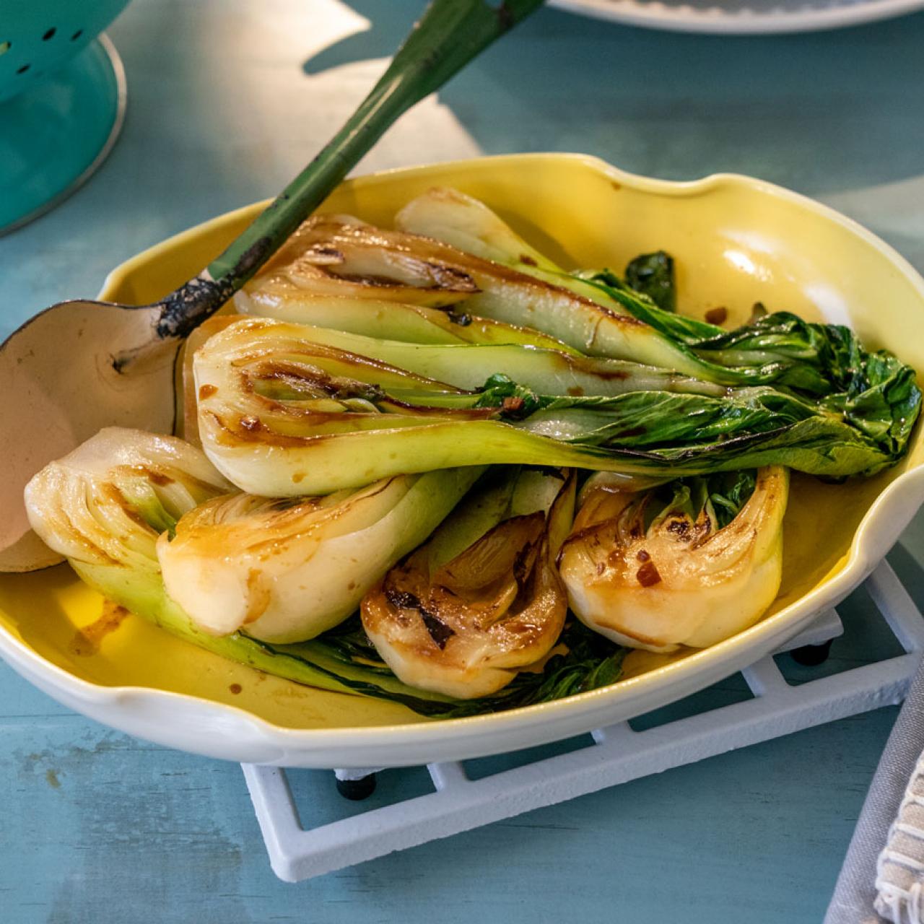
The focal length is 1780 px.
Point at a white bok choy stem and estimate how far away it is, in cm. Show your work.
Location: (125, 564)
Edges: (52, 464), (455, 712)
Apparent span = sqrt((455 - 52)**2 + (712 - 464)**2) = 473 px
Real span ~ 12.2 cm
Distance from the camera = focal length * real span / apparent span = 1780 * 12.2 / 473 = 45.9 cm
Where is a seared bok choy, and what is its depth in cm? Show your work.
Location: (438, 423)
Edges: (200, 406), (904, 439)
Apparent span = sqrt((904 - 200)**2 + (439 - 406)**2) = 705 px
Real span ~ 18.3 cm
Distance from the camera = focal length * real span / apparent span = 1780 * 18.3 / 705 = 46.2 cm
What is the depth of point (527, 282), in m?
0.52
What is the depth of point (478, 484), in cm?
47.8
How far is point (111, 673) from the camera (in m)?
0.46
